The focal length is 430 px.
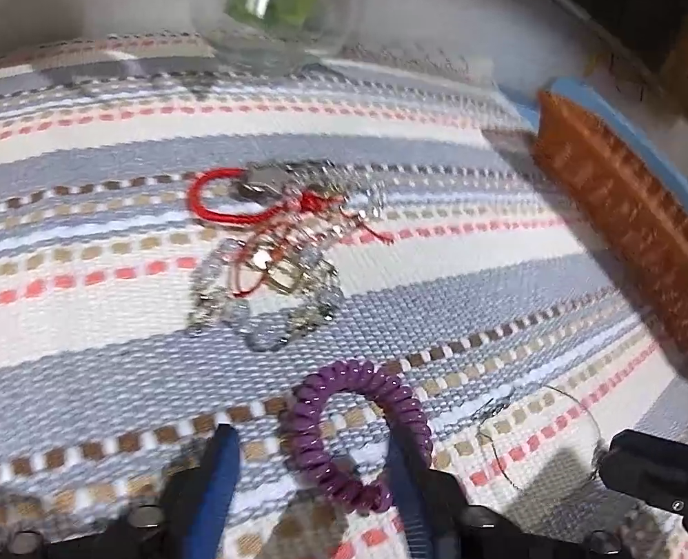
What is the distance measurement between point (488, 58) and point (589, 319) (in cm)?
41.7

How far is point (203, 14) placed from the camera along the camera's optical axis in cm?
27.0

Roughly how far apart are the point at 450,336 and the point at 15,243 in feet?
0.656

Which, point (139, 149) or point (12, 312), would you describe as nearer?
point (12, 312)

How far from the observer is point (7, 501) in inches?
3.36

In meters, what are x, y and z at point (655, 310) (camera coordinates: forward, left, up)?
(0.298, -0.273, -0.019)

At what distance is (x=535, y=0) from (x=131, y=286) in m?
0.590

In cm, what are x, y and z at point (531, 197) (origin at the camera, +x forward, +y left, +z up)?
(32.4, -15.5, 7.0)

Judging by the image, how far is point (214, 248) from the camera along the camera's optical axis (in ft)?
0.579

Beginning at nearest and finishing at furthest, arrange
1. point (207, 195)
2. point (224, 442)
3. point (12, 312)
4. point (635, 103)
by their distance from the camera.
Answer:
point (224, 442)
point (12, 312)
point (207, 195)
point (635, 103)

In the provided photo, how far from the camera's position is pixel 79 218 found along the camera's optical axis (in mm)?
161

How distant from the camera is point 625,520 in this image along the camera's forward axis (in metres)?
0.157

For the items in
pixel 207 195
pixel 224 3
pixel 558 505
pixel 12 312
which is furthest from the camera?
pixel 224 3

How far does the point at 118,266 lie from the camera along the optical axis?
0.505ft

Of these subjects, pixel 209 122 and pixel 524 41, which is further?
pixel 524 41

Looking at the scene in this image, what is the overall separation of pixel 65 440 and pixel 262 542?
0.231ft

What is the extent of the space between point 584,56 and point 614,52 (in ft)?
0.286

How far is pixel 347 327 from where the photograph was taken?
0.571 feet

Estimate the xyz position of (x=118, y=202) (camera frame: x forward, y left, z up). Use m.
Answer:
(0.175, 0.103, 0.038)

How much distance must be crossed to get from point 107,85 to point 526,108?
1.668 ft

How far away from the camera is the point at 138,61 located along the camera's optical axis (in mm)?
268

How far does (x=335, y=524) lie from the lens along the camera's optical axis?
0.396ft

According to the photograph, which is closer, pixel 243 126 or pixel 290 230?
pixel 290 230
